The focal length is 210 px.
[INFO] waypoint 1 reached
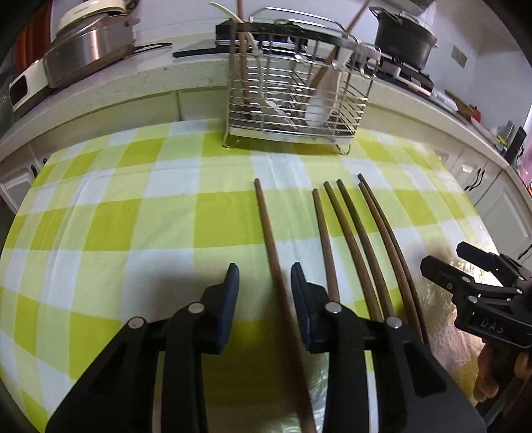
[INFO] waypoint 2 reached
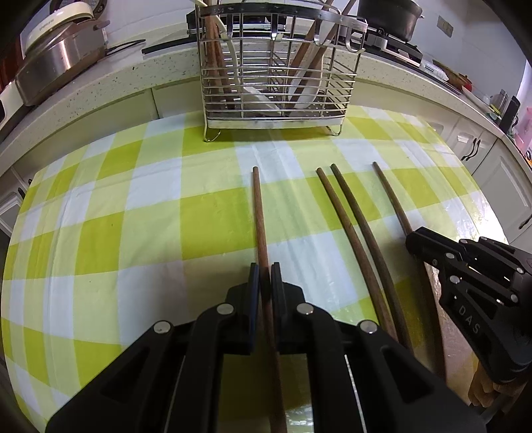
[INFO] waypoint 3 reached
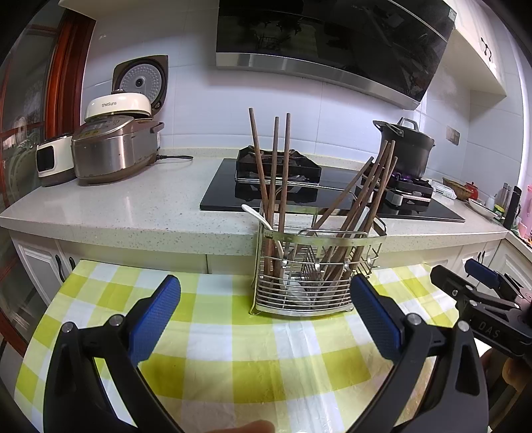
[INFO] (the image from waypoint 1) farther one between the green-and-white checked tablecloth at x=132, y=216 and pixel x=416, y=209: pixel x=416, y=209
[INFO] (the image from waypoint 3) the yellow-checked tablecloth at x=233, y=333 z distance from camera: 243 millimetres
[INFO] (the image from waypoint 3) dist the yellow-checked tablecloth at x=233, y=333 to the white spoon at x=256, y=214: 169 millimetres
